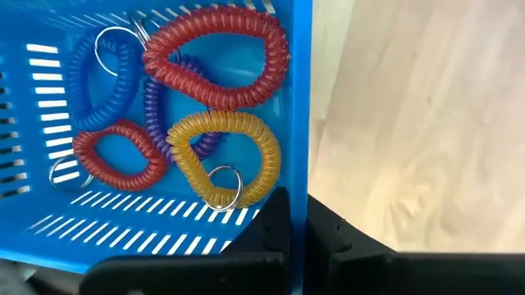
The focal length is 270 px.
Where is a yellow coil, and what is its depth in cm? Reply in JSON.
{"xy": [216, 121], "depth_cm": 14.7}
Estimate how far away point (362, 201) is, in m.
0.202
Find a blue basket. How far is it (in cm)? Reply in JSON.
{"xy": [66, 229], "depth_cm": 17.0}
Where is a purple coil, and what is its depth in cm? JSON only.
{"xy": [205, 147], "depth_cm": 17.7}
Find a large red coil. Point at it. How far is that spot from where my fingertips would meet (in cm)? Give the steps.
Where the fingertips would meet: at (289, 196), depth ≈ 11.0 cm
Large red coil: at (223, 19), depth ≈ 13.2 cm
Ahead = object depth - fingertip depth = 13.2 - 11.0 = 2.2 cm
Right of the fingertips ≈ -3.1 cm
Down from the fingertips ≈ -8.4 cm
Straight-line distance = √(ahead² + right² + down²) = √(2.2² + (-3.1)² + (-8.4)²) = 9.2 cm
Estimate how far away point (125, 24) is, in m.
0.173
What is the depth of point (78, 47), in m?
0.182
